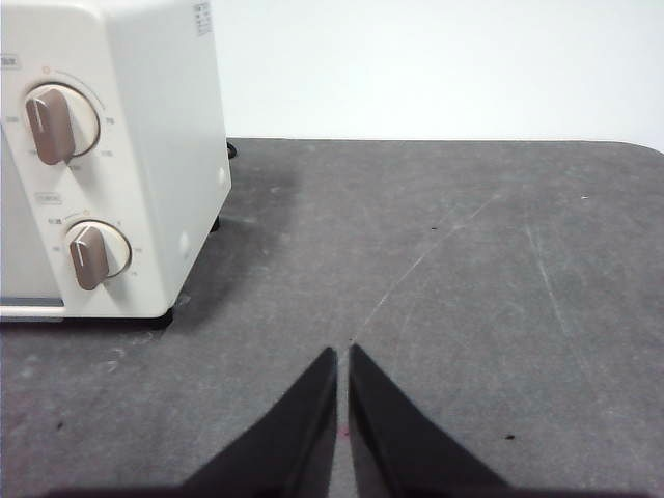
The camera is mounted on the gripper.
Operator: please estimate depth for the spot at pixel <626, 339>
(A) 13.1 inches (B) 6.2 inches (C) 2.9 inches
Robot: A
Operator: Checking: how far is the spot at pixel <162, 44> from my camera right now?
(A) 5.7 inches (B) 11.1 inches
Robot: B
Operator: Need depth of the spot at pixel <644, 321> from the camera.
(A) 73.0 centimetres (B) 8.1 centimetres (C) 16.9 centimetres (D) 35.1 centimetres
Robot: D
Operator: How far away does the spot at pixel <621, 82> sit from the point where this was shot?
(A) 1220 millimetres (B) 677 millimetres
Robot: B
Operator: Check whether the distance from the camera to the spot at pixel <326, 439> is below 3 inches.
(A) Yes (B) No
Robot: B
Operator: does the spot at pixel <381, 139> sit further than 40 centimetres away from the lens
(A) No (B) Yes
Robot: B
